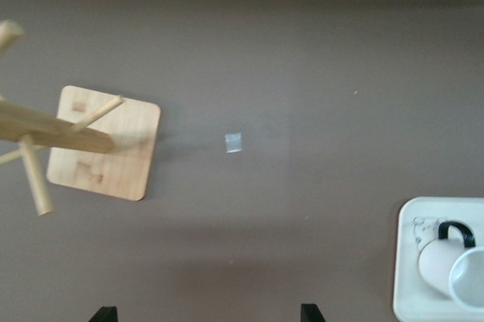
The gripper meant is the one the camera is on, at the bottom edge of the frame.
[request] Relative to the gripper, is the white cup at (450, 265) on the left? Write 1 for yes and 0 for no.
[reply] 0
[request] What's the distance from the claw tips to the wooden peg at (6, 32) in mm? Number only.
[reply] 200
[request] From where this photo was taken, how far away is the white cup at (450, 265) in mm? Number only.
[reply] 457
